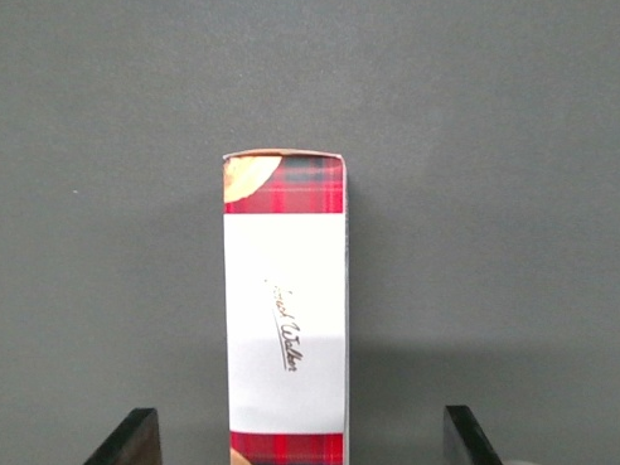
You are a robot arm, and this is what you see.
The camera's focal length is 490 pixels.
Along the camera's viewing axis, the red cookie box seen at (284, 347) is 16.8 centimetres out.
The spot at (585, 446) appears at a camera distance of 23.8 centimetres.
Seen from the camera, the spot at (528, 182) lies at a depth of 23.8 centimetres.
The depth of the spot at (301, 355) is 16.8 centimetres.
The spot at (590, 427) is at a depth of 23.8 centimetres.
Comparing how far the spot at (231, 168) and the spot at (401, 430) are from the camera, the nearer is the spot at (231, 168).
